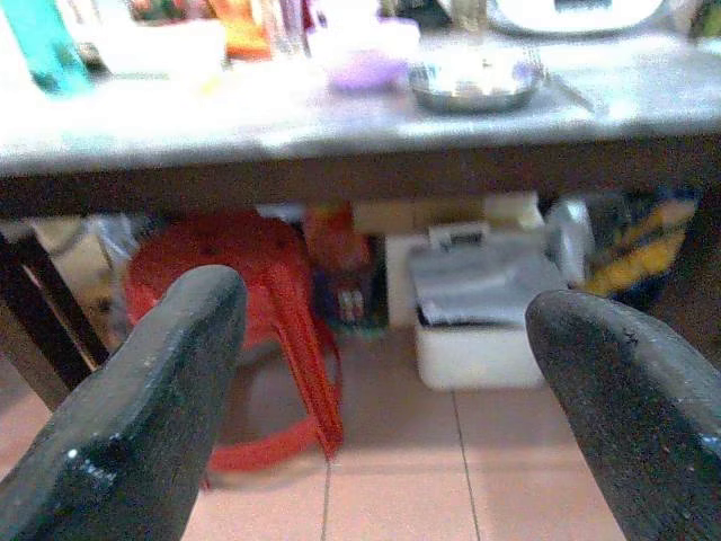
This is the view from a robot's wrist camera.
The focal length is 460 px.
the depth at point [434, 86]?
Options: 52.9 cm | 27.0 cm
=> 52.9 cm
dist point [669, 209] to point [607, 152]?
Options: 83.6 cm | 28.6 cm | 48.9 cm | 16.7 cm
=> 48.9 cm
Say the depth of point [353, 334].
Options: 66.0 cm | 118.7 cm
=> 118.7 cm
I want to know how far point [224, 524] is from the camera.
Options: 129.7 cm | 85.1 cm
=> 85.1 cm
Give the depth of point [669, 209] relative to the camera.
Options: 46.8 cm | 83.3 cm
=> 83.3 cm
How far do you reckon point [693, 47] is from point [434, 86]?
Options: 39.0 cm | 23.8 cm
=> 39.0 cm
Given 110 cm, is point [693, 47] nearer the camera than that?
Options: No | Yes
=> Yes
